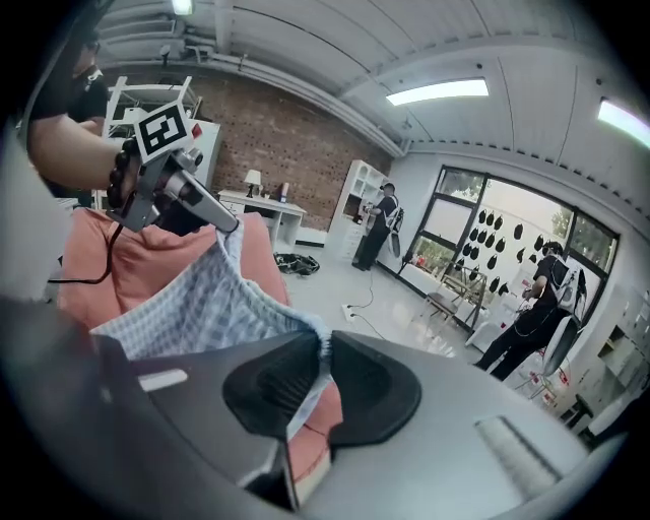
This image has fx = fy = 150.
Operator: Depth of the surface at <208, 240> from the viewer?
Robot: 412mm.
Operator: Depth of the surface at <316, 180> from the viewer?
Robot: 2714mm.
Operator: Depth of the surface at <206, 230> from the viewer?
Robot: 406mm.
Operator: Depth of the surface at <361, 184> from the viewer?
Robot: 2897mm.
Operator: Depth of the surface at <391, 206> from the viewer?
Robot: 2481mm.
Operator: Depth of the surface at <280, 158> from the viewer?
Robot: 2250mm.
